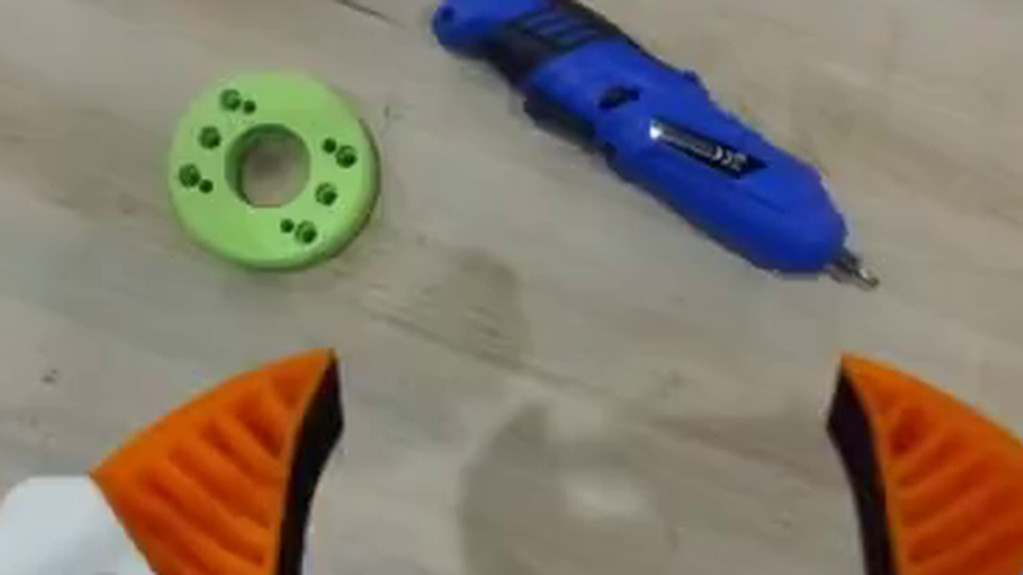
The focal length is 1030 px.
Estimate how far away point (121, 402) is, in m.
0.456
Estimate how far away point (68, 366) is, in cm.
45.7
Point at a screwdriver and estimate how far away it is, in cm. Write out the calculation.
Pixel: (640, 119)
Endpoints: (630, 181), (697, 81)
Apparent size = sqrt((697 - 630)^2 + (181 - 81)^2) = 120 px
Real size: about 5.2 cm
Distance from the camera = focal length * real size / apparent size = 1030 * 5.2 / 120 = 44.6 cm
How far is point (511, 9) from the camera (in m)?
0.443
